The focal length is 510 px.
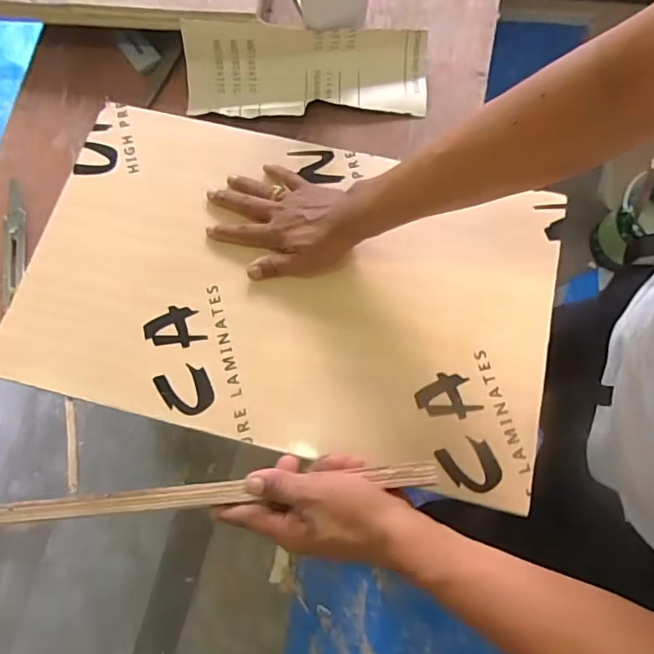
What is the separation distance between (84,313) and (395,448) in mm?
361

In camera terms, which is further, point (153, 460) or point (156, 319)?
point (153, 460)

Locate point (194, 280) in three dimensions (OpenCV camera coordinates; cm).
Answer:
(-14.8, -5.2, 56.4)

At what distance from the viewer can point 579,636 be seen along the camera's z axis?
31.1cm

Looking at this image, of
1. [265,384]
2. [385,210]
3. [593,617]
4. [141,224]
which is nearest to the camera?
[593,617]

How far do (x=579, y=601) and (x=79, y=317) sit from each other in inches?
20.37

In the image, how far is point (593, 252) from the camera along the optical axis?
141.4 centimetres

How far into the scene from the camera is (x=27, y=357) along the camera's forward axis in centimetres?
52.5

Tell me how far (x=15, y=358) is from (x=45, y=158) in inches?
10.92

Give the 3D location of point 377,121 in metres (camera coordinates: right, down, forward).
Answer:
(0.064, -0.263, 0.655)

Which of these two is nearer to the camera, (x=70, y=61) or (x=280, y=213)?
(x=280, y=213)

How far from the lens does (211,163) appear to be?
0.619m

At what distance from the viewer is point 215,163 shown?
0.618m

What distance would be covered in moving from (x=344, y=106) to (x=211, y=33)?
188 millimetres

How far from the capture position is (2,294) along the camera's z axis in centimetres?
60.8

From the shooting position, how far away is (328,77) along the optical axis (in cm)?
66.0

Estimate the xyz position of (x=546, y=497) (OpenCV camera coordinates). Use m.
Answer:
(0.232, 0.181, 0.540)

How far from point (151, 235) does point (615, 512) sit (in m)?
0.580

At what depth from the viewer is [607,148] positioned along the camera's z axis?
363 mm

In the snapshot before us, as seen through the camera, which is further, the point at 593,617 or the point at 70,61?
the point at 70,61

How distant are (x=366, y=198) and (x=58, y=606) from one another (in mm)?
1326

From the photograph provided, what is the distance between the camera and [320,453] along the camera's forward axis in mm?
508

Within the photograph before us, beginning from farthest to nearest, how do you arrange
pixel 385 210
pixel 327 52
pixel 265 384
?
1. pixel 327 52
2. pixel 265 384
3. pixel 385 210
